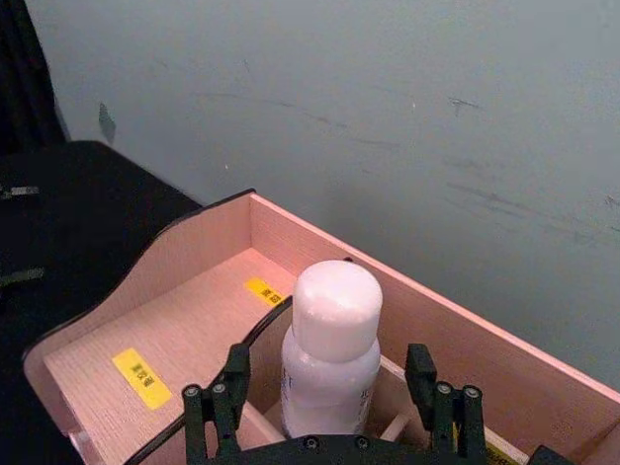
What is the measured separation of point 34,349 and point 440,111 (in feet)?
1.026

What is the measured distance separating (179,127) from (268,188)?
0.177 metres

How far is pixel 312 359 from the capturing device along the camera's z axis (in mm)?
158

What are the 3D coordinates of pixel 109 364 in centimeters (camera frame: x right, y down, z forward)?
(-12.5, 8.3, 24.1)

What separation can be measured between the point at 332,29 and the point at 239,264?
0.678ft

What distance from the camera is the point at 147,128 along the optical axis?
0.595 metres

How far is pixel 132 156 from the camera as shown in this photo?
0.675 metres

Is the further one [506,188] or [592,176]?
[506,188]

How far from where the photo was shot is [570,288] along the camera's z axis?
10.69 inches

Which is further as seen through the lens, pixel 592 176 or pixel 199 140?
pixel 199 140

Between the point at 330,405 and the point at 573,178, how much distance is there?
206 millimetres

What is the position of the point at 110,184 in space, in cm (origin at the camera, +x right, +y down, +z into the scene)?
(-31.1, -7.6, 60.3)

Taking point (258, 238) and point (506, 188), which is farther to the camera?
point (258, 238)

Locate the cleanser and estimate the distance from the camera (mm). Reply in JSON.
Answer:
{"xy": [336, 342], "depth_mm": 148}

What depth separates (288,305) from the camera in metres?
0.225

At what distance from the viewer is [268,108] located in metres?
0.401

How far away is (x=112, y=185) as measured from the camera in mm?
600

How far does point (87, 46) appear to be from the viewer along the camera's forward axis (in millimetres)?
616
